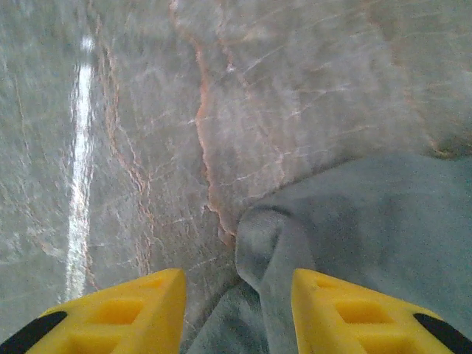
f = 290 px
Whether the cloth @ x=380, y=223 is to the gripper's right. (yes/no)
yes
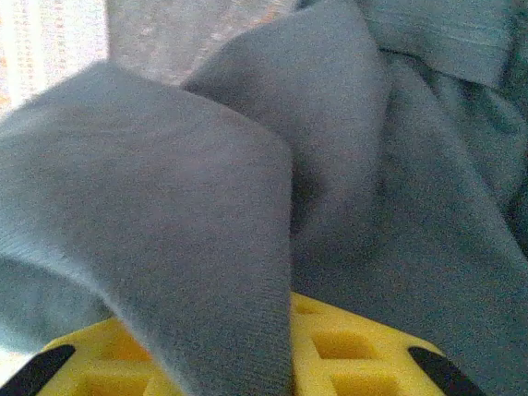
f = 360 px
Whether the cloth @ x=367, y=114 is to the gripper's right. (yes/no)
yes
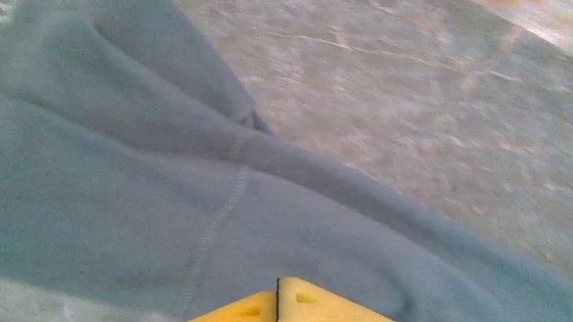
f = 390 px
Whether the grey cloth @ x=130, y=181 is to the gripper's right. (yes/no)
no
